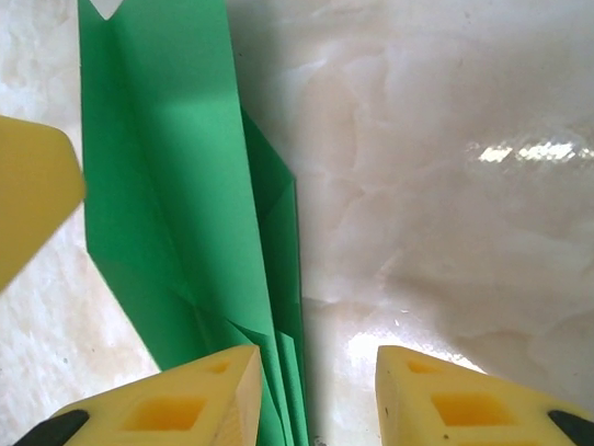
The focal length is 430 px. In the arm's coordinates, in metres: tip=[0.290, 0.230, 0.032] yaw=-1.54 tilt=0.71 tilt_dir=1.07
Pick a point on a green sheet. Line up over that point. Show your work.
Green sheet: at (191, 214)
Where the gripper would land: (375, 329)
Offset right in the image: about -0.055 m
Offset up in the image: about 0.028 m
Image right, in the arm's axes = (cos(yaw), sin(yaw)) = (cos(-1.54), sin(-1.54)) = (0.031, -1.000)
Image up, in the arm's axes = (-sin(yaw), cos(yaw)) = (1.000, 0.031)
Move = offset right * image right + offset up * image up = -0.055 * (0.031, -1.000) + 0.028 * (1.000, 0.031) = (0.026, 0.056) m
Target = tip + move = (0.290, 0.230) + (0.026, 0.056) = (0.316, 0.286) m
Distance to move = sqrt(0.026^2 + 0.056^2) = 0.062 m
Lined up before moving (within 0.02 m)? 0.062 >= 0.02, so no
